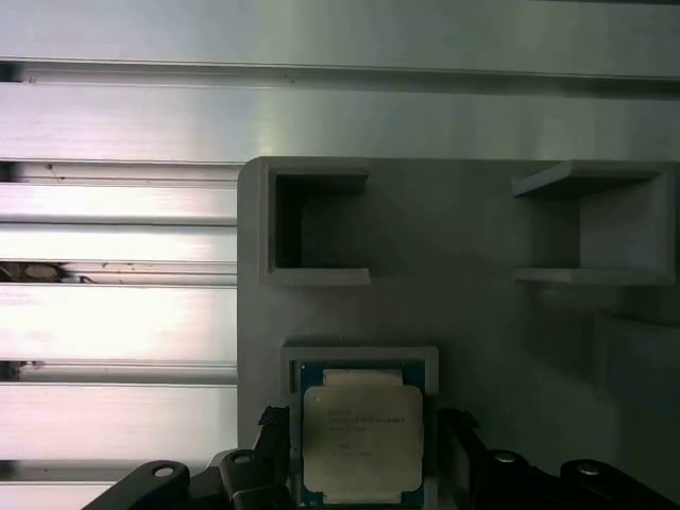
Checking: how far is the grey plastic tray located at (468, 223) from my camera right now, in mm? A rough figure will do.
=> Estimated at 163 millimeters.
Which one's nearer, the ribbed aluminium table located at (117, 308) or the surface at (153, 487)?
=> The surface at (153, 487), it seems.
closest to cam between the surface at (649, 226) and the surface at (375, 50)?
=> It's the surface at (649, 226).
